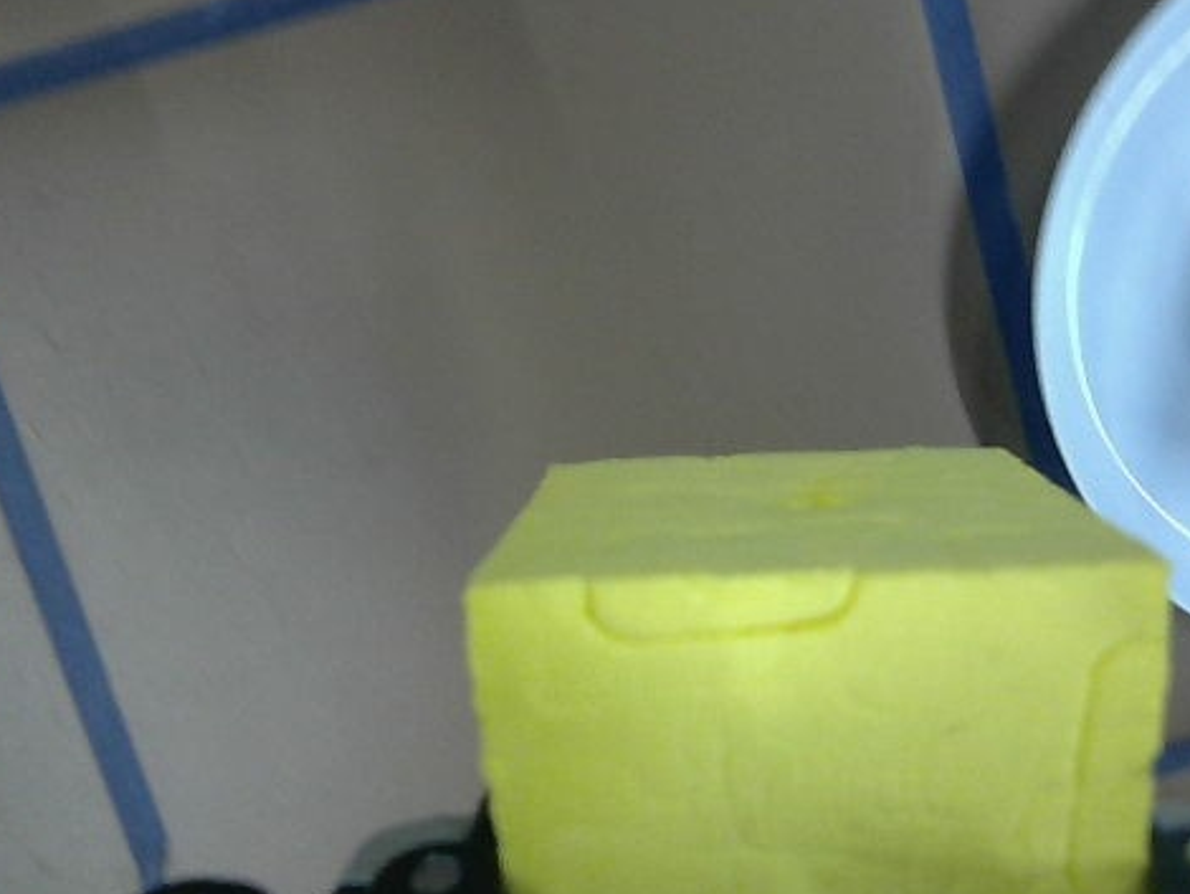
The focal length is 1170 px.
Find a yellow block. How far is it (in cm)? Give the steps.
Position in the image: (819, 687)
Edge pixels: (472, 686), (1168, 686)
Span in the image = 1168 - 472 = 696 px
Physical span: about 6.1 cm
Distance = focal length * physical span / span in the image = 1170 * 6.1 / 696 = 10.3 cm
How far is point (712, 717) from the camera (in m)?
0.102
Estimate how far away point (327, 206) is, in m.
0.277
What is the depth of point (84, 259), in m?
0.278
